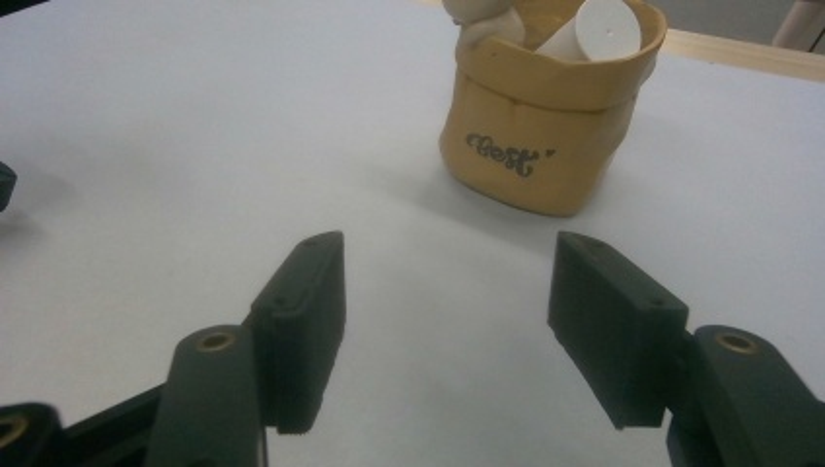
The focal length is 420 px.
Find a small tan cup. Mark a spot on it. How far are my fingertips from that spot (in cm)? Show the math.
Where the fingertips would meet: pixel (445, 258), depth ≈ 11.2 cm
Small tan cup: pixel (538, 125), depth ≈ 16.4 cm
Ahead = object depth − fingertip depth = 16.4 − 11.2 = 5.2 cm
Right of the fingertips ≈ 4.0 cm
Down from the fingertips ≈ -4.9 cm
Total distance = √(ahead² + right² + down²) = √(5.2² + 4.0² + (-4.9)²) = 8.2 cm
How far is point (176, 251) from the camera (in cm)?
19.8
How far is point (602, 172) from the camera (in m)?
0.187
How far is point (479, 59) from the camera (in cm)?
16.2
